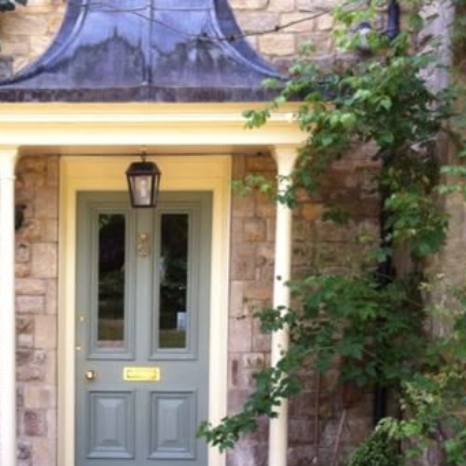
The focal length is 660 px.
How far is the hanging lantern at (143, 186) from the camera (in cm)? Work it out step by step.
Opposite edges: (143, 158), (143, 208)
Real size ≈ 32.0 cm
Apparent size = 208 − 158 = 50 px
Distance = focal length × real size / apparent size = 660 × 32.0 / 50 = 422.4 cm
